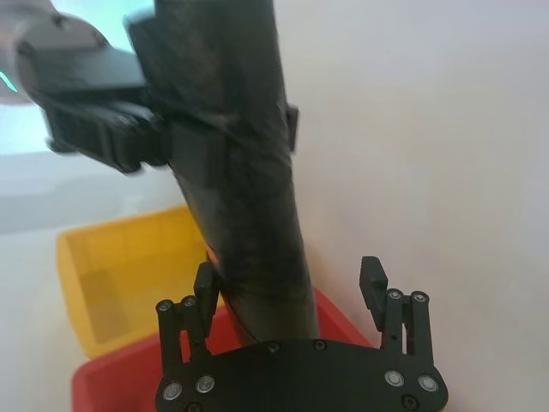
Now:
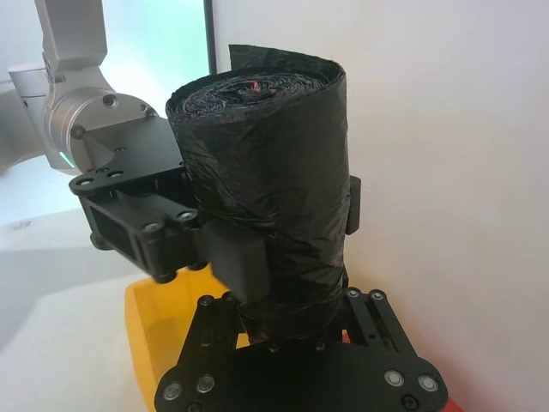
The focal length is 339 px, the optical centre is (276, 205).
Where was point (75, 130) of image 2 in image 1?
[18, 48]
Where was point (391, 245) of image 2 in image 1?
[323, 206]
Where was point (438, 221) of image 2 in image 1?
[365, 183]
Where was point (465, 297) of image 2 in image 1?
[381, 250]
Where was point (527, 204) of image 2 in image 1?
[435, 169]
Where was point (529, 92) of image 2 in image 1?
[446, 73]
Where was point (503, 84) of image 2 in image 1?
[427, 64]
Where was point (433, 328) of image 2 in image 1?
[353, 278]
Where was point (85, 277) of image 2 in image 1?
[5, 227]
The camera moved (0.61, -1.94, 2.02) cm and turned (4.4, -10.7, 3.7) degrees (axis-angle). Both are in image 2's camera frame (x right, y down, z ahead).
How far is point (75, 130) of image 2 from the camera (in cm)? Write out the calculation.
Match in image 1: (18, 48)
Lens distortion: small
Corrected for the turn = (18, 48) rotated by (-4.4, 10.7, -3.7) degrees = (105, 106)
Parallax in x = 105 - 75 = 30 px
Pixels from centre = 105 - 276 = -171 px
Depth = (focal length · move right - pixels from centre · move ahead) / parallax = (339 · 0.61 - (-171) · 2.02) / 30 = (206.79 - (-345.42)) / 30 = 552.21 / 30 = 18.4 cm
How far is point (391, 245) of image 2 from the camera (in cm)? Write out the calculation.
Match in image 1: (323, 206)
Lens distortion: small
Corrected for the turn = (323, 206) rotated by (-4.4, 10.7, -3.7) degrees = (391, 227)
Parallax in y = 227 - 245 = -18 px
Pixels from centre = 227 - 205 = 22 px
Depth = (focal length · move down - pixels from centre · move ahead) / parallax = (339 · (-1.94) - 22 · 2.02) / (-18) = (-657.66 - 44.44) / (-18) = -702.1 / (-18) = 39.0 cm
